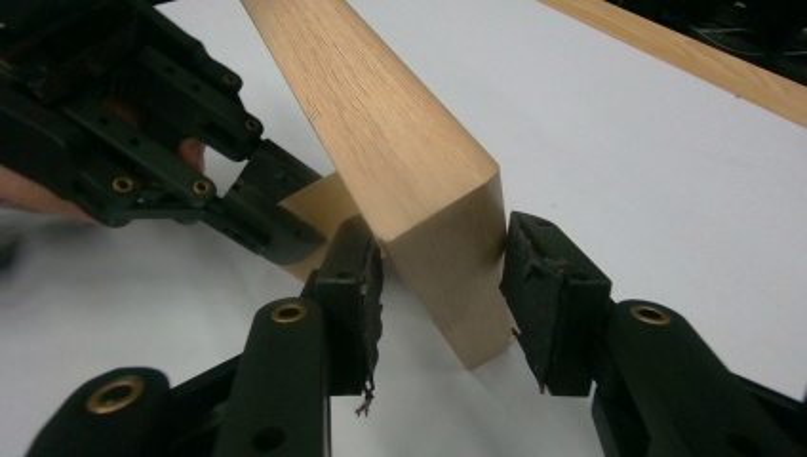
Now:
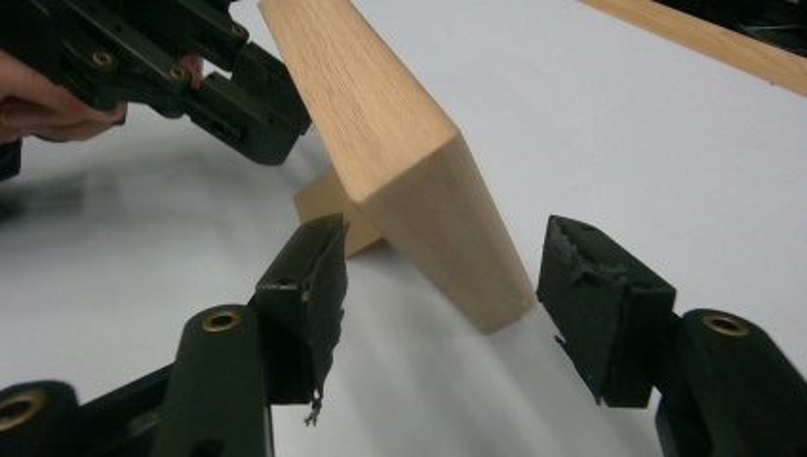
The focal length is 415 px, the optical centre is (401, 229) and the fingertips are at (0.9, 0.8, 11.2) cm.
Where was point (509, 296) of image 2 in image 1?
[500, 332]
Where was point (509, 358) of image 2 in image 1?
[494, 388]
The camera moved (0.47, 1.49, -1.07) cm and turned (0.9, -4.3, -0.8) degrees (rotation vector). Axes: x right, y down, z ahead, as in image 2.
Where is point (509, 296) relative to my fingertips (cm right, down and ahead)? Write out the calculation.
Same point in image 1: (500, 332)
Lens distortion: small
Without the rotation = (500, 332) rotated by (-0.9, 4.3, 0.8) degrees = (533, 343)
Parallax in y = 343 - 296 = 47 px
Pixels from centre = 343 - 229 = 114 px
Depth = (focal length · move down - pixels from centre · move ahead) / parallax = (415 · 1.49 - 114 · (-1.07)) / 47 = (618.35 - (-121.98)) / 47 = 740.33 / 47 = 15.8 cm
Right of the camera = (x - centre x) · depth / focal length = (509 - 401) · 15.8 / 415 = 4.1 cm
Down from the camera = (y - centre y) · depth / focal length = (296 - 229) · 15.8 / 415 = 2.6 cm
Offset = (right, down, depth) - fingertips = (4.1, 2.6, 15.8) - (0.9, 0.8, 11.2) = (3.2, 1.8, 4.6) cm
If I closed now, would that point be between the fingertips? no
